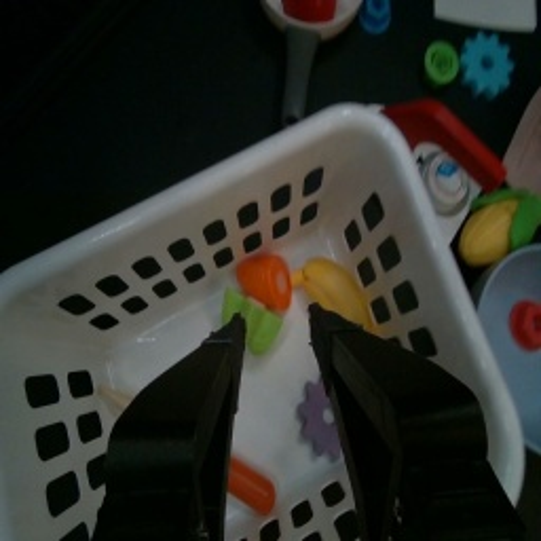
Is the distance from the camera to the spot at <72, 117> greater than the distance to the banana at <332, 290>?
Answer: Yes
What's the distance from my viewpoint to the spot at <75, 119>, in cm? Round it.
Answer: That's 33 centimetres.
What's the range from the camera to the spot at <151, 119>, in cm? Round it.
Answer: Roughly 33 centimetres from the viewpoint.
Need to know the nearer one: the spot at <72, 56> or the spot at <174, 322>.
Answer: That's the spot at <174, 322>.
How far back from the lens is the spot at <87, 123>, in cm? Round it.
Answer: I'd estimate 33 centimetres.
does the spot at <83, 39> sit further than 60 centimetres away from the lens
Answer: No
